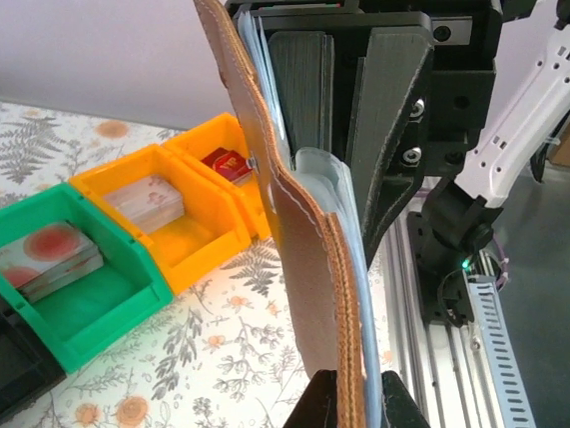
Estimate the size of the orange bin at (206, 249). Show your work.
Actual size ≈ 18.3 cm
Opposite edges: (120, 158), (220, 263)
Size in pixels = √((220 - 120)² + (263 - 158)²) = 145 px
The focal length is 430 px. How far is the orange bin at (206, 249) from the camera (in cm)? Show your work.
Distance from the camera = focal length · actual size / size in pixels = 430 · 18.3 / 145 = 54.3 cm
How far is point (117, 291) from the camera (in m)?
0.497
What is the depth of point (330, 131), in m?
0.128
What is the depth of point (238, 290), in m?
0.535
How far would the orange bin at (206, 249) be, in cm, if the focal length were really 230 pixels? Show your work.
Distance from the camera = focal length · actual size / size in pixels = 230 · 18.3 / 145 = 29.0 cm
